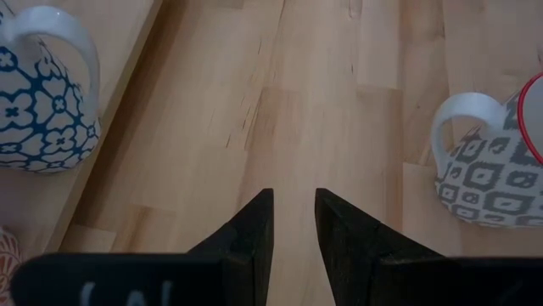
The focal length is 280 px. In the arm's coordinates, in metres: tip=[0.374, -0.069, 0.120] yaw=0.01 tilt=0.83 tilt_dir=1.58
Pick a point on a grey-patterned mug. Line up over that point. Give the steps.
Grey-patterned mug: at (497, 170)
Going straight down, the gripper lands at: (287, 251)
Offset right in the image ≈ 0.124 m
Offset up in the image ≈ 0.034 m
Image right, in the arm's axes = (cos(yaw), sin(yaw)) = (cos(0.01), sin(0.01)) = (1.000, 0.010)
Image up, in the arm's axes = (-sin(yaw), cos(yaw)) = (-0.010, 1.000)
Move = offset right · image right + offset up · image up = 0.124 · (1.000, 0.010) + 0.034 · (-0.010, 1.000) = (0.124, 0.035) m
Target = tip + move = (0.374, -0.069) + (0.124, 0.035) = (0.498, -0.034) m
Distance to move = √(0.124² + 0.035²) = 0.129 m
Already lined up (within 0.02 m)? 0.129 ≥ 0.02, so no
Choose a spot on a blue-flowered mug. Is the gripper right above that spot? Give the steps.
Blue-flowered mug: at (42, 97)
Going straight down, the gripper lands at: (287, 251)
Offset right in the image ≈ -0.146 m
Offset up in the image ≈ 0.070 m
Image right, in the arm's axes = (cos(yaw), sin(yaw)) = (cos(0.01), sin(0.01)) = (1.000, 0.010)
Image up, in the arm's axes = (-sin(yaw), cos(yaw)) = (-0.010, 1.000)
Move = offset right · image right + offset up · image up = -0.146 · (1.000, 0.010) + 0.070 · (-0.010, 1.000) = (-0.147, 0.069) m
Target = tip + move = (0.374, -0.069) + (-0.147, 0.069) = (0.227, 0.000) m
Distance to move = √((-0.147)² + 0.069²) = 0.162 m
Lined up (within 0.02 m)? 0.162 ≥ 0.02, so no
